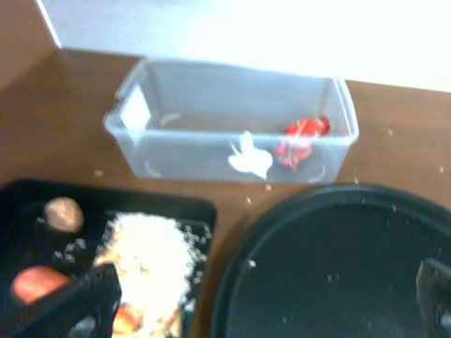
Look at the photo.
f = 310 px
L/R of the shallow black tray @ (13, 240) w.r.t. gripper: Left
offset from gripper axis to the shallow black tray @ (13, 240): 302 millimetres left, 160 millimetres down
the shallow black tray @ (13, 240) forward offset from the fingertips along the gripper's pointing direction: 210 millimetres
